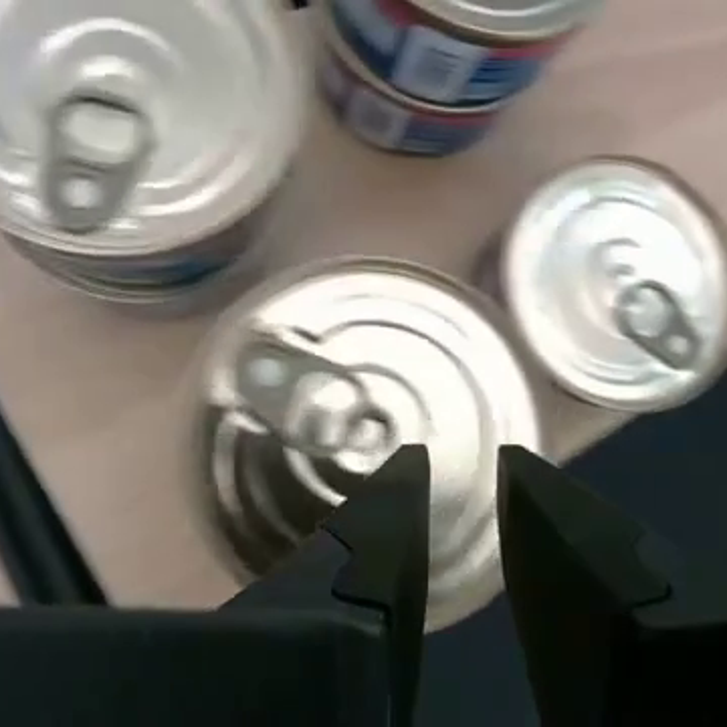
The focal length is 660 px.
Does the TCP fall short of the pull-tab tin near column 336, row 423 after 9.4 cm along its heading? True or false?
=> false
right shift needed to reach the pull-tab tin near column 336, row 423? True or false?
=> false
